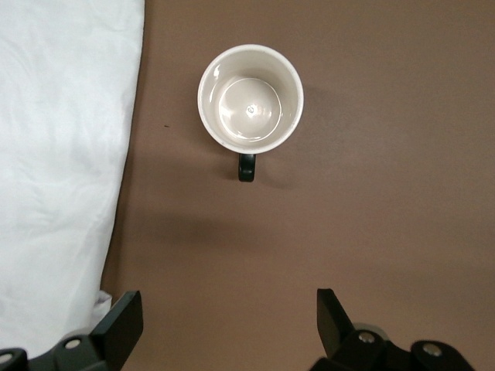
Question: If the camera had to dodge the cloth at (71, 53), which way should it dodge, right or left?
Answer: right

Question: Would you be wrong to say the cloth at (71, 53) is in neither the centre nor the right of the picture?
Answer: no

